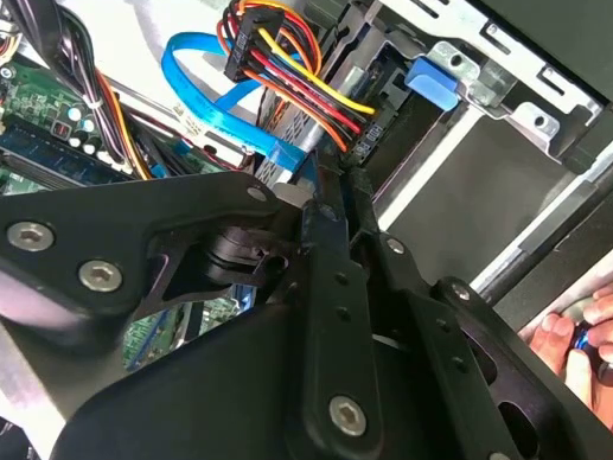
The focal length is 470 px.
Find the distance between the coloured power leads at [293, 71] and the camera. about 14.5 centimetres
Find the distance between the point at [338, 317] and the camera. about 8.4 centimetres
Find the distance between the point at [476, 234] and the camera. about 21.0 centimetres
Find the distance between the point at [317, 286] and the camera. about 8.8 centimetres
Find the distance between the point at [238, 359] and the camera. about 7.5 centimetres
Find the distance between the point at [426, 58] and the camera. about 13.9 centimetres
